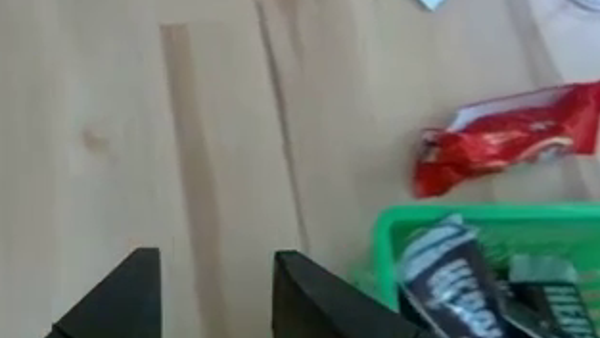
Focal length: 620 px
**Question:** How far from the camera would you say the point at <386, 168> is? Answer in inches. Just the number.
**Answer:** 10.7

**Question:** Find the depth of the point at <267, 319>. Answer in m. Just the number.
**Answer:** 0.238

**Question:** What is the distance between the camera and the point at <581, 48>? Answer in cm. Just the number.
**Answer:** 32.0

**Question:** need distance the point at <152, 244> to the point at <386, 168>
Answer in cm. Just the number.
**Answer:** 10.2

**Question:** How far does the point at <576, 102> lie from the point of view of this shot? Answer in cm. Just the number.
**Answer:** 27.9

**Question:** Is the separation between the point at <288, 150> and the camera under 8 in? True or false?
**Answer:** false

